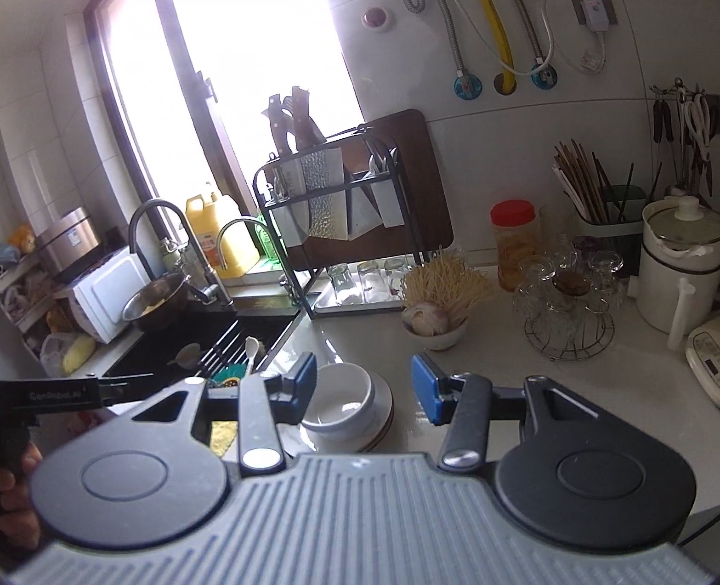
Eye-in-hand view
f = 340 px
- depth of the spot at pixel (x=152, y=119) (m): 1.08
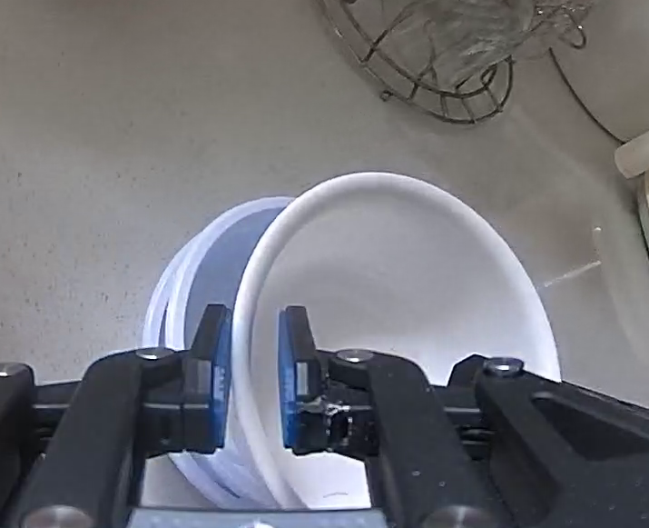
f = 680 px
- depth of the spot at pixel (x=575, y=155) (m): 0.49
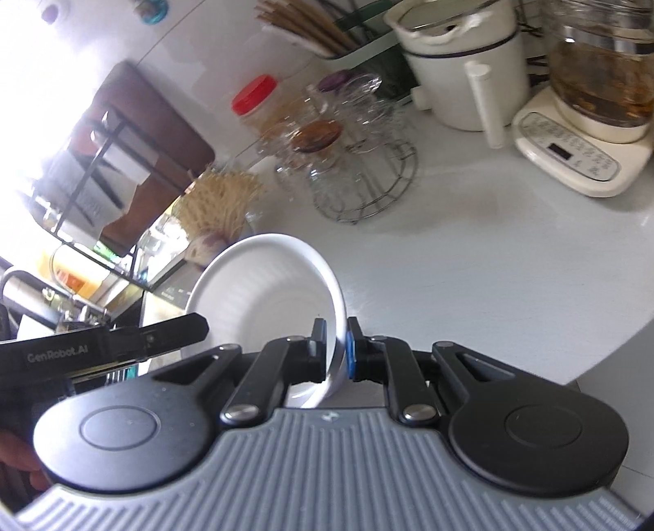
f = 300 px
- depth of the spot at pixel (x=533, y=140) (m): 0.28
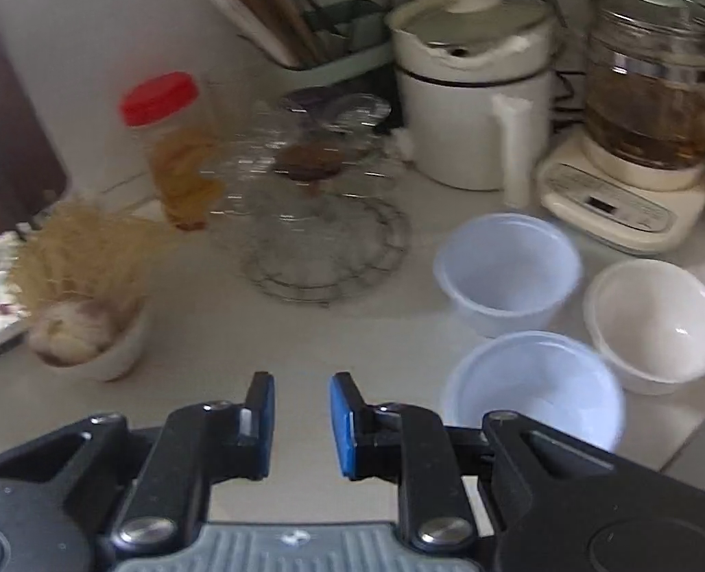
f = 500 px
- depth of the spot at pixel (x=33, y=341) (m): 0.36
